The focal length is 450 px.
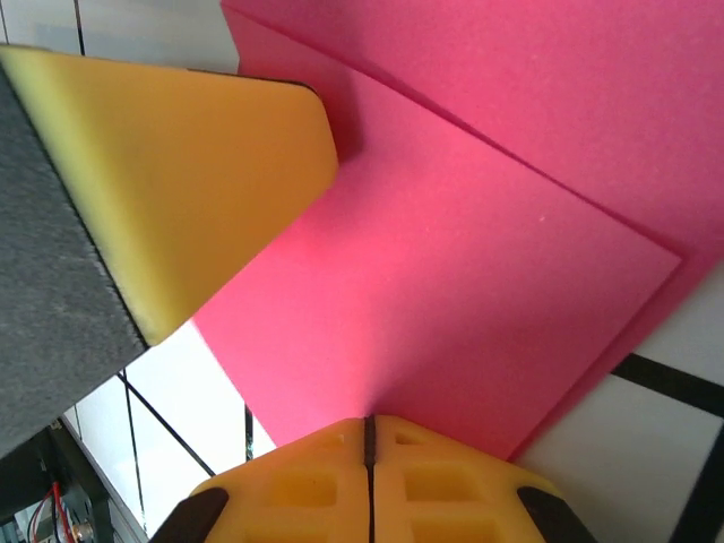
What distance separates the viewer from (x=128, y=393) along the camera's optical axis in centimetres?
20.9

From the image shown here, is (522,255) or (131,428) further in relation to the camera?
(131,428)

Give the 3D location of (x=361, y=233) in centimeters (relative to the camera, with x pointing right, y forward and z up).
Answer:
(0.0, 8.6, 0.8)

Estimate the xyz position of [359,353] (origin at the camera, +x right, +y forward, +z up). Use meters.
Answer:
(-0.001, 0.094, -0.016)

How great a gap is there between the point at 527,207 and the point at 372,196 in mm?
29

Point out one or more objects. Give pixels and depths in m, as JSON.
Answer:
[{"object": "paper", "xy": [453, 284], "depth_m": 0.075}]

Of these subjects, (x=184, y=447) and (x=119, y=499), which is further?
(x=119, y=499)

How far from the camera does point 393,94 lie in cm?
7.4

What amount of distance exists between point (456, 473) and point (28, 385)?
59mm

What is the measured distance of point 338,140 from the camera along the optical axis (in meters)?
0.085

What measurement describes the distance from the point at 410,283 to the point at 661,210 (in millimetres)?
40

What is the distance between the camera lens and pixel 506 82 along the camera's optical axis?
62 millimetres

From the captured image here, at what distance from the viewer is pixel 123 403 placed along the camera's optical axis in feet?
0.714

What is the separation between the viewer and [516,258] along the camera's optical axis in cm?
6.7

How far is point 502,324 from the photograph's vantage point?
2.77 inches

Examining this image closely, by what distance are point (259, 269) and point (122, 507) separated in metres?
0.241

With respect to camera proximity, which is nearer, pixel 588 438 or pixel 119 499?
pixel 588 438

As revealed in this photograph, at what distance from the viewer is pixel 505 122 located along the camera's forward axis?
6.3 cm
